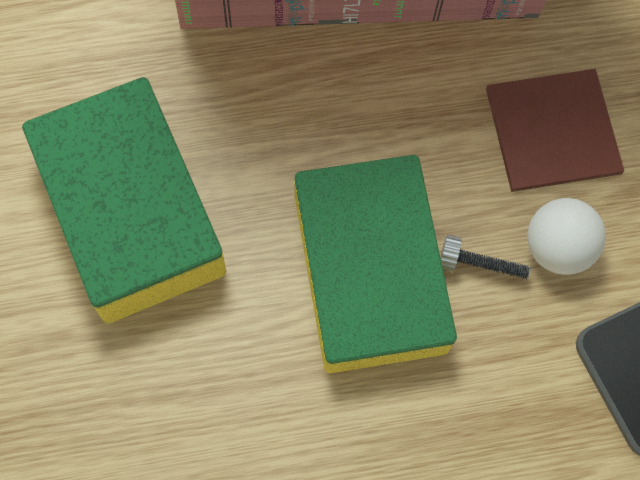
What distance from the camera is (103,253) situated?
0.539 metres

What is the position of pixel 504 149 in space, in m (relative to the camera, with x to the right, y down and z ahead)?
(0.101, -0.050, 0.599)

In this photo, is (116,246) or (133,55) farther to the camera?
(133,55)

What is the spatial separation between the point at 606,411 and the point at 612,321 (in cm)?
4.6

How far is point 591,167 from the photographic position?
1.959 ft

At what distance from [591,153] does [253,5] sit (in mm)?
203

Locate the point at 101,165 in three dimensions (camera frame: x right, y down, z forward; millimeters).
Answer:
(-111, -38, 553)

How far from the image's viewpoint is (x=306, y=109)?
23.98 inches

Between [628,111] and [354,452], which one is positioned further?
[628,111]

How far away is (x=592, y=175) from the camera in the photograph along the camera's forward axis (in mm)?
596

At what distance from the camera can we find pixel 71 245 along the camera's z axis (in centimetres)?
54.0

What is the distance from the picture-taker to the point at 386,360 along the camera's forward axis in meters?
0.554

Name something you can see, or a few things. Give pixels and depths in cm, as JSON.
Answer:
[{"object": "tile", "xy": [554, 130], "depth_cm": 60.3}, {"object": "bolt", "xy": [478, 260], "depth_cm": 57.1}]

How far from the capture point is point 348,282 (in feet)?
1.793

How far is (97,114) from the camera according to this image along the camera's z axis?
1.843 ft

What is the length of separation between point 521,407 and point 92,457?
0.719 feet

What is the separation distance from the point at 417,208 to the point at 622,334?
0.125 metres
